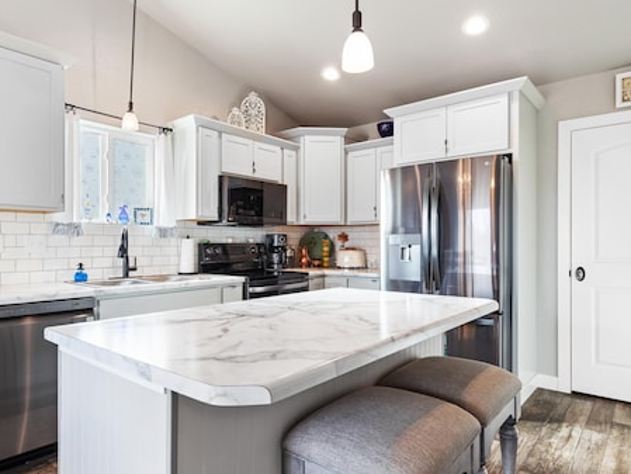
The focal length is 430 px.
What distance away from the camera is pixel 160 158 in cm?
351

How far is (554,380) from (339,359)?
3.34 m

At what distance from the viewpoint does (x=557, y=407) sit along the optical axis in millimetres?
3201

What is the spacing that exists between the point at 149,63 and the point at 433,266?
2.81m

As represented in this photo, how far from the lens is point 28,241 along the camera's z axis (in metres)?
2.78

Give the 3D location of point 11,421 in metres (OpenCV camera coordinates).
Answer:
(-1.57, 0.95, 2.14)

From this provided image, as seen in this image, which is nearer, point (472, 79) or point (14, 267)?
point (14, 267)

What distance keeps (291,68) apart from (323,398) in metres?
3.36

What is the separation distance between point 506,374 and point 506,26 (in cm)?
247

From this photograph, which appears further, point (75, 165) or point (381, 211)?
point (381, 211)

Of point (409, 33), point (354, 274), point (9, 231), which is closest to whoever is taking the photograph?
point (9, 231)

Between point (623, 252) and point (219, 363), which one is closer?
point (219, 363)

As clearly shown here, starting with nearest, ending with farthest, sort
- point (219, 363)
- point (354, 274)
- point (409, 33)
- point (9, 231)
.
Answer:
point (219, 363) → point (9, 231) → point (409, 33) → point (354, 274)

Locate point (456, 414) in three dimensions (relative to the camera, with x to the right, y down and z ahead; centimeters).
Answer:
(39, 50, 121)

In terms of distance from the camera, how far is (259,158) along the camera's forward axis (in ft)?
13.3

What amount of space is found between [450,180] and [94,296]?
2.55 metres

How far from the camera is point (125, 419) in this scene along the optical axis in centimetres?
100

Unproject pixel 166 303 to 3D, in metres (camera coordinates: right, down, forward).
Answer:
(-1.03, 0.46, 2.91)

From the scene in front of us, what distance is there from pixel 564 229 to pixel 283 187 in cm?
243

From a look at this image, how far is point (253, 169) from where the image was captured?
3991 millimetres

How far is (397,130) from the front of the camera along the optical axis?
12.3 ft

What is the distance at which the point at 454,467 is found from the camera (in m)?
1.14

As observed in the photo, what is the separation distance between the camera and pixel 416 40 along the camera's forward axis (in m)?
3.32
